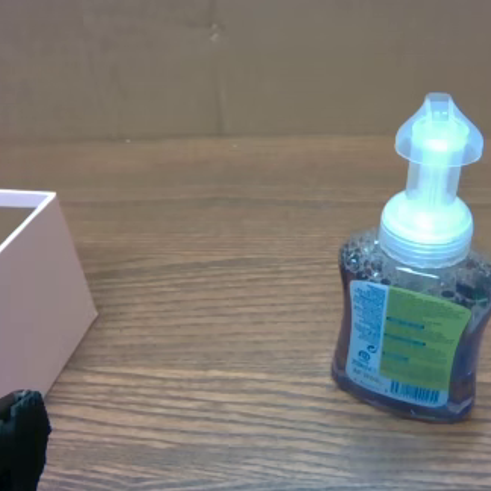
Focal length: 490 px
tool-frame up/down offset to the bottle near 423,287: down 4 cm
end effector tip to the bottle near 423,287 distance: 15 cm
